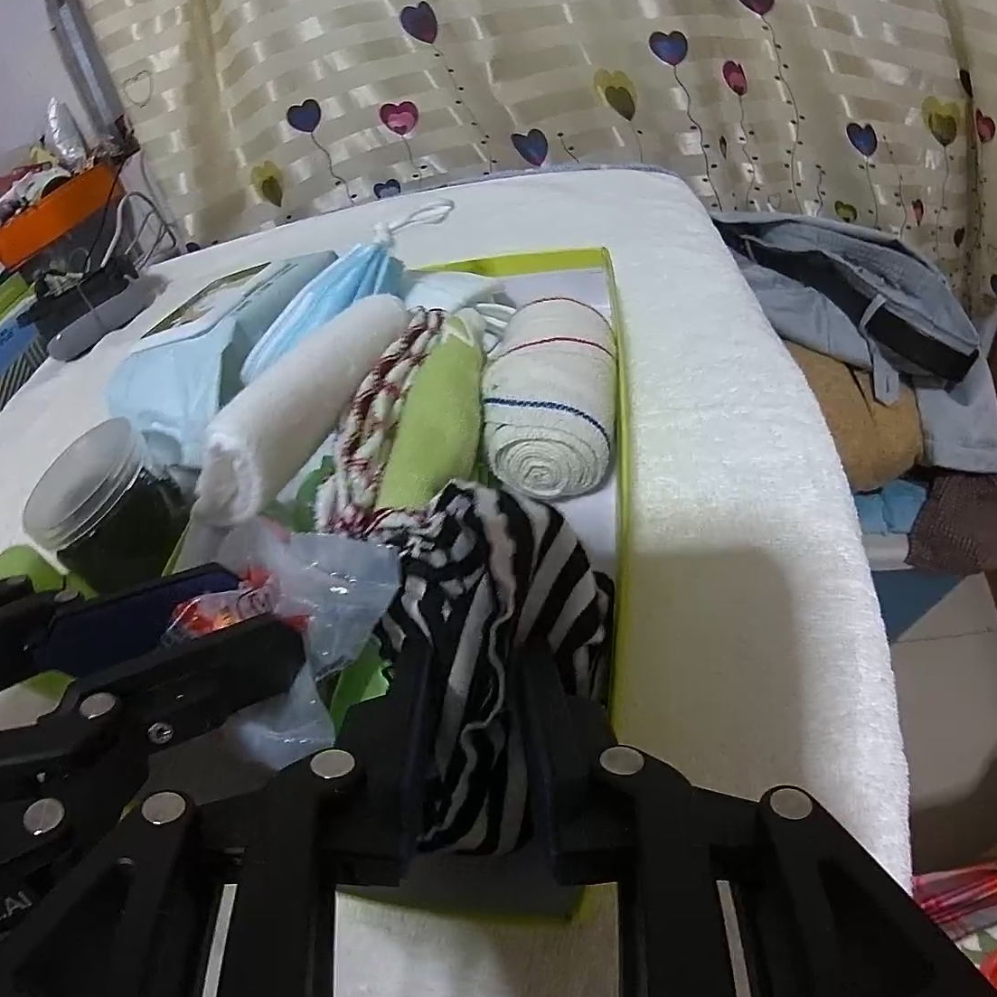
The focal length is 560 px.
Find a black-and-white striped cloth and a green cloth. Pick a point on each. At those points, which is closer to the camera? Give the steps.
Black-and-white striped cloth: pixel (495, 572), depth ≈ 11.3 cm
Green cloth: pixel (435, 446), depth ≈ 15.5 cm
Depths: 11.3 < 15.5
Closer to the camera: black-and-white striped cloth
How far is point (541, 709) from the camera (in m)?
0.09
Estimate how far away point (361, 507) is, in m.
0.14
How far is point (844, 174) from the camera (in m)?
0.52
